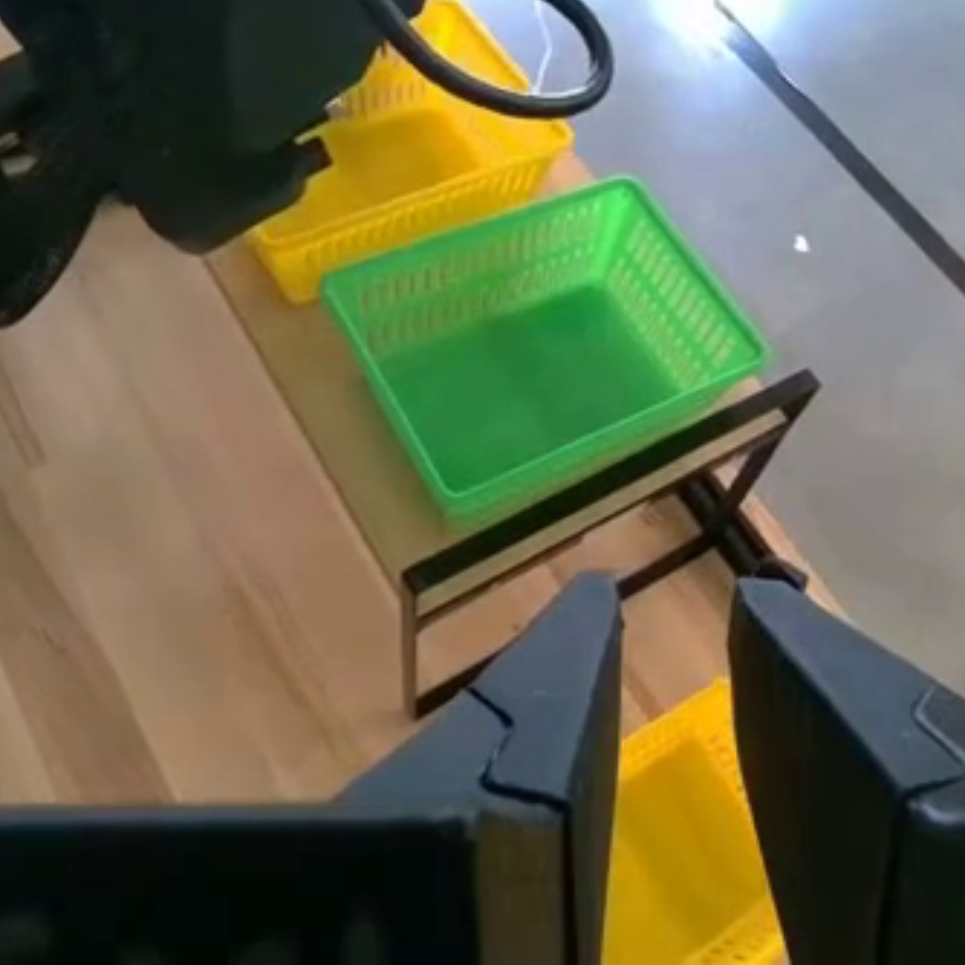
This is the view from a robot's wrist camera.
1. Relative to the yellow basket near [437, 160], is the gripper on the right or the left in this photo?
Right.
2. To withdraw sideways from the green basket near [553, 333], should the gripper move to the left or to the right?
Right.
3. With respect to the picture, does the green basket near [553, 333] head down or up to reach the yellow basket near [437, 160]?
Up.
